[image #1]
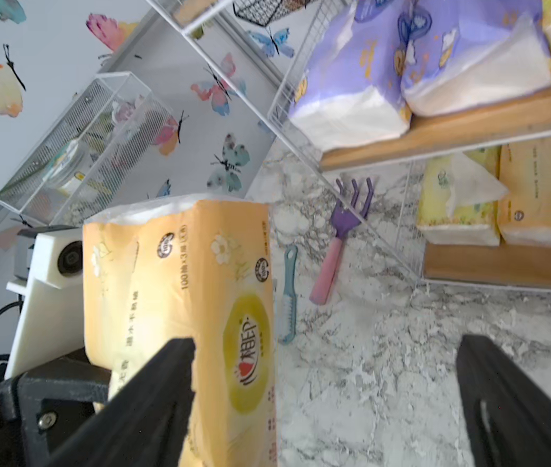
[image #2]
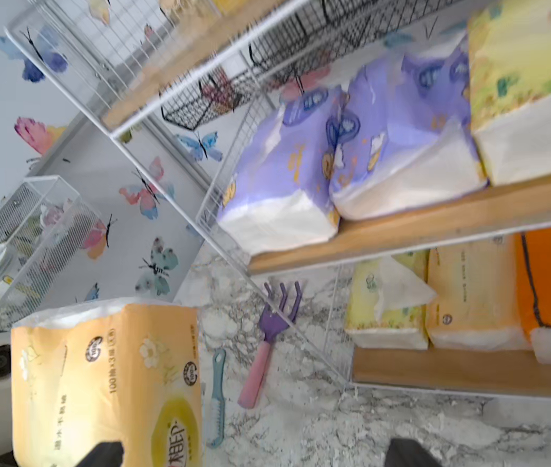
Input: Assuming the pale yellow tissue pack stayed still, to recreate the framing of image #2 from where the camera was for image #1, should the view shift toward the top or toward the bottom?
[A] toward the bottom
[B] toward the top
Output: [B] toward the top
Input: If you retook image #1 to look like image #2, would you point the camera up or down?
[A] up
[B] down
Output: [A] up
